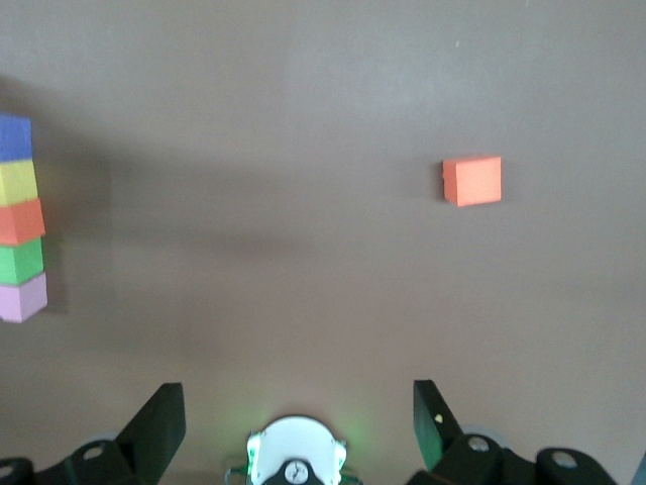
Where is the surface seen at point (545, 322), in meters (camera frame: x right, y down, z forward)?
(0.381, 0.136, 0.671)

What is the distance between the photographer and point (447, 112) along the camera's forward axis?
0.57 m

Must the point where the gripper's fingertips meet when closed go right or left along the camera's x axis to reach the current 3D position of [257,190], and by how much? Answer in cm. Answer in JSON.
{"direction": "left", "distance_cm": 9.3}

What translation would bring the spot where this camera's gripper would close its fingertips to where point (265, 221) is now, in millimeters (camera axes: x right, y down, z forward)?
(-83, -95, 452)

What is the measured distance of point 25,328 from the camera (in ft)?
2.20

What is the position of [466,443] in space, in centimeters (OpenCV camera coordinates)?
(3.8, 5.4, 10.5)

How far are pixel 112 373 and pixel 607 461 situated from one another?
95.7 cm

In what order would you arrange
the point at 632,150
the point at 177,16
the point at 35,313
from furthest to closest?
the point at 35,313 → the point at 632,150 → the point at 177,16

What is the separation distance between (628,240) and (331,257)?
1.582ft

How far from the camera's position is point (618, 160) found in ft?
1.93

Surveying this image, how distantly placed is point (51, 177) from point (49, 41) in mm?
190

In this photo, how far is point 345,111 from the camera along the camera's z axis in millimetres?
567

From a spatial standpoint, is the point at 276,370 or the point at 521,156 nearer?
the point at 521,156

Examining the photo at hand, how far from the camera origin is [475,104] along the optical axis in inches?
22.23

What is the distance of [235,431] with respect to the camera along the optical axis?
2.418ft

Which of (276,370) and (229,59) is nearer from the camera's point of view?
(229,59)

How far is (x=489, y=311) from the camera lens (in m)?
0.67

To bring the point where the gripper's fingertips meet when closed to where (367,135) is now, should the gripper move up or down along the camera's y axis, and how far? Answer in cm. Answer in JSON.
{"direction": "up", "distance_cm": 22.0}

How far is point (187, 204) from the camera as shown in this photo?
0.61 metres

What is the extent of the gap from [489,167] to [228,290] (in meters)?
0.44

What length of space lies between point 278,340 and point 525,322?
42.9cm

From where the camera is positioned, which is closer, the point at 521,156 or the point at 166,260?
the point at 521,156

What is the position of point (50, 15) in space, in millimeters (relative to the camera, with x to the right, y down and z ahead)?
(-371, -309, 524)

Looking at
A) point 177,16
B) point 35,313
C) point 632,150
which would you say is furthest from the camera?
point 35,313

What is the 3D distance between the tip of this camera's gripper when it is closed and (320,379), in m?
0.57

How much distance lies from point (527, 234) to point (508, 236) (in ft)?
0.10

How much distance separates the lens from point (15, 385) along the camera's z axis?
704 mm
